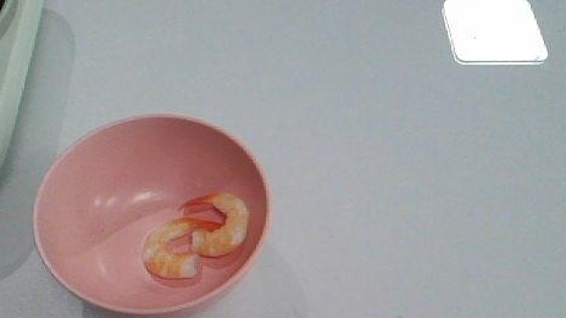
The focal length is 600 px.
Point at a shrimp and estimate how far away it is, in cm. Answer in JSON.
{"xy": [218, 243], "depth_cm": 36.3}
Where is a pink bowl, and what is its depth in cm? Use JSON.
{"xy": [123, 182], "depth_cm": 38.5}
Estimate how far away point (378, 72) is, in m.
0.464
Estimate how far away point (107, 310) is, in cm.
30.9
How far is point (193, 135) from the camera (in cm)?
37.3
